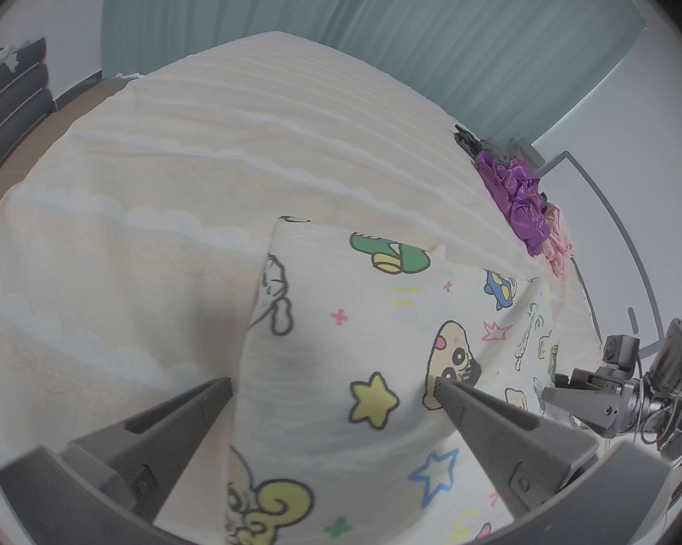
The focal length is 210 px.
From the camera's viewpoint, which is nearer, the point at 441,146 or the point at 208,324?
the point at 208,324

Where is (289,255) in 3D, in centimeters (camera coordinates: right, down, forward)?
(-2.3, -0.8, 9.4)

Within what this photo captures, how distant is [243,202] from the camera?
123mm

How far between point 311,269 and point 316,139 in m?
0.168

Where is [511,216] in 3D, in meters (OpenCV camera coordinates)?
(0.361, -0.120, 0.368)

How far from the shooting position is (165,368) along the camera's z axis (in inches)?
2.61

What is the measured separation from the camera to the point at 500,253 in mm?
271

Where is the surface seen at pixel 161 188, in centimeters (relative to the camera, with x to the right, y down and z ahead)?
(-11.2, -5.4, 10.2)

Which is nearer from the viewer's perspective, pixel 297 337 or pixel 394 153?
pixel 297 337

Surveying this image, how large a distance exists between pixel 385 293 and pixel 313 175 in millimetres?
118

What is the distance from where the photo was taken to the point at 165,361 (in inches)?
2.66

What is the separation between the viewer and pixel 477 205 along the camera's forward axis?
313mm

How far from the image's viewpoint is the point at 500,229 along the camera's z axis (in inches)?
12.81

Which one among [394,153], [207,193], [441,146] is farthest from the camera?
[441,146]

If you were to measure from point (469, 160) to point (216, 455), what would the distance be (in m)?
0.687

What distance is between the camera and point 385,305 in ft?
0.313

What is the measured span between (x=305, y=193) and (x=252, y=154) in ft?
0.188

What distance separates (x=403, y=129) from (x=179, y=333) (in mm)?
429

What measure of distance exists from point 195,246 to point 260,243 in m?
0.036

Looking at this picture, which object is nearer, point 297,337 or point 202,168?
point 297,337

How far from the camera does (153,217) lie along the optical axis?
0.093 m

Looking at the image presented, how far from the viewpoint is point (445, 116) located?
78.3 centimetres

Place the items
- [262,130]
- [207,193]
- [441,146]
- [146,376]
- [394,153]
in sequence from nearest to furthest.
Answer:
[146,376], [207,193], [262,130], [394,153], [441,146]
